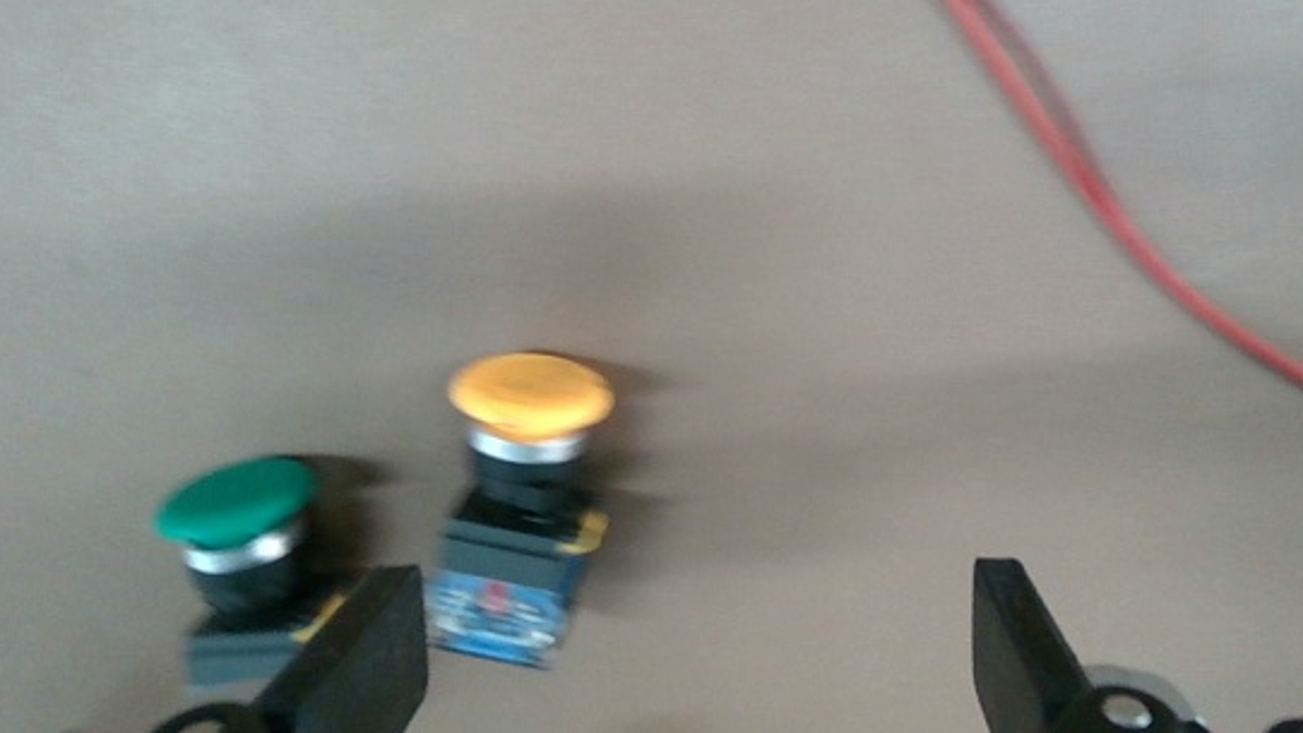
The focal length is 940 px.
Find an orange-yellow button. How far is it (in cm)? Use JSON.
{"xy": [518, 395], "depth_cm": 23.8}
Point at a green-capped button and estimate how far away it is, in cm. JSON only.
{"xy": [244, 498], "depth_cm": 25.1}
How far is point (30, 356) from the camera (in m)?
0.269
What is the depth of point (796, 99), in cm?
24.8
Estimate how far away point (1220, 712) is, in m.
0.270
